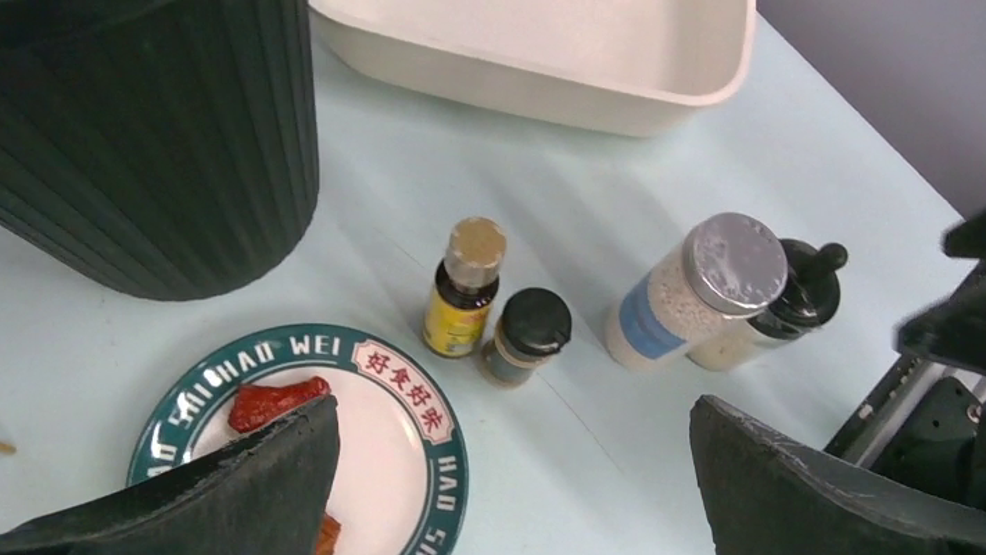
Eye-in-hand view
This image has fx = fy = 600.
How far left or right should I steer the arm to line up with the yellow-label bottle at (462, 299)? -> My estimate is 3.0 cm to the left.
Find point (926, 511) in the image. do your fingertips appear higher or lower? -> The fingertips are higher in the image.
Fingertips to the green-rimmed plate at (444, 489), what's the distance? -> It measures 25.5 cm.
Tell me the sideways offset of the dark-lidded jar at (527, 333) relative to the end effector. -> Roughly 0.6 cm to the right.
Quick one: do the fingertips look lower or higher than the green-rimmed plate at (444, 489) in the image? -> In the image, the fingertips appear higher than the green-rimmed plate at (444, 489).
